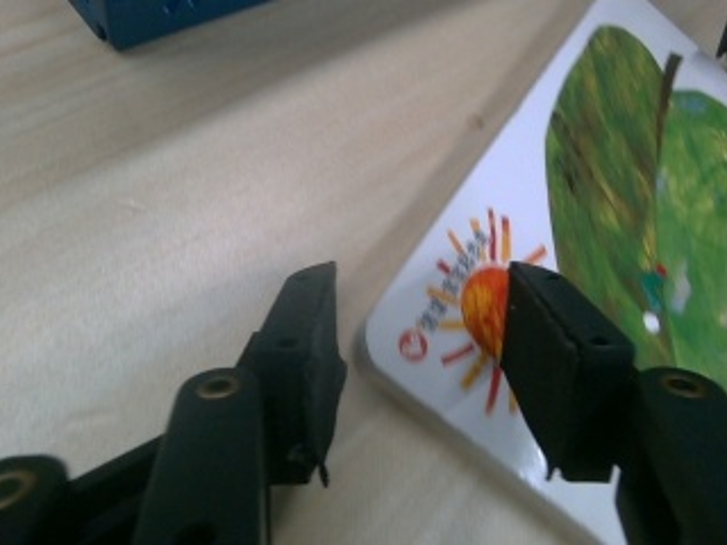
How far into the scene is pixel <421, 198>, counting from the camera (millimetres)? 133
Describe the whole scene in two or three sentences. A black two-fingered gripper is positioned over the corner of a white book-like item on a pale wooden surface. The item is decorated with an orange sun and large green leaf-like shapes. Part of a dark blue object is visible at the top left.
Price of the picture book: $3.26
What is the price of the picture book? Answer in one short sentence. The picture book costs $3.26.
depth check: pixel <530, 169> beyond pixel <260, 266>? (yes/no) yes
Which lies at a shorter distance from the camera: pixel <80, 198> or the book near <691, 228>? pixel <80, 198>
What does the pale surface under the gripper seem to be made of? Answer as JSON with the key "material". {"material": "wood"}
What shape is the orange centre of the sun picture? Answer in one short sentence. The orange centre of the sun is round.
